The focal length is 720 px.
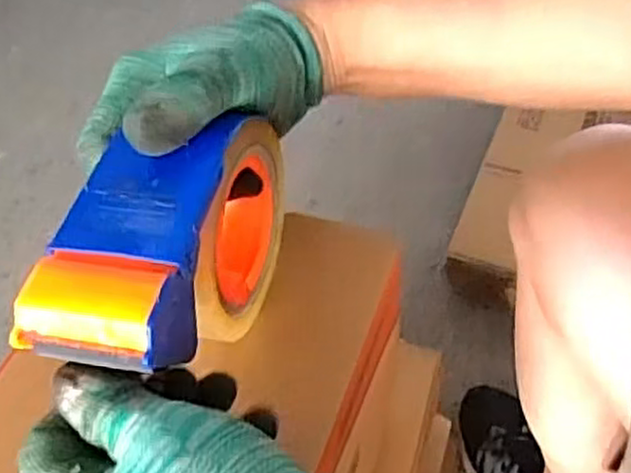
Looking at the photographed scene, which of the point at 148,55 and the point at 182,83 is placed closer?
the point at 182,83

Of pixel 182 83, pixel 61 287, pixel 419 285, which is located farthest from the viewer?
pixel 419 285

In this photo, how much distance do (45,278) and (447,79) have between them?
0.779ft

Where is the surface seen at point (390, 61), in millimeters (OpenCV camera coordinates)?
(40, -95, 390)

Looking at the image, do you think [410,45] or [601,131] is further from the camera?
[601,131]

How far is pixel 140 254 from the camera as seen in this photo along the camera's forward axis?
0.279 meters

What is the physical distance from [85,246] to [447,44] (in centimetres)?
21.8

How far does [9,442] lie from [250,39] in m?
0.222

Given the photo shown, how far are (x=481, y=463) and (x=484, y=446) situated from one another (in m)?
0.019

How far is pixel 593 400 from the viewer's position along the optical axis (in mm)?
508

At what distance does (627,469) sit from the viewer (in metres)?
0.473

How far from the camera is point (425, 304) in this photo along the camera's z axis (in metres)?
0.916

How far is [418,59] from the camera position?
1.278 ft

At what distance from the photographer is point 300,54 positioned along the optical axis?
36.6 centimetres

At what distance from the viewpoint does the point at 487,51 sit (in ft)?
1.263

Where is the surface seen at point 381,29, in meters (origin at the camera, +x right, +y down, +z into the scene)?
(0.035, -0.110, 0.381)

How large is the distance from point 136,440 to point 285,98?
0.197 m

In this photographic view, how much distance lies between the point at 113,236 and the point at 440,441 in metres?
0.559

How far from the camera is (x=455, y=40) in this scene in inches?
15.12

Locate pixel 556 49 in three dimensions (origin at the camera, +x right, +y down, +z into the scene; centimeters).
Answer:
(12.9, -10.0, 38.3)

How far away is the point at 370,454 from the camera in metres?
0.535

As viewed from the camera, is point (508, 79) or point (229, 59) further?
point (508, 79)

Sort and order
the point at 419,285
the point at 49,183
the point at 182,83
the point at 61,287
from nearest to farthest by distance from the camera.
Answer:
1. the point at 61,287
2. the point at 182,83
3. the point at 419,285
4. the point at 49,183
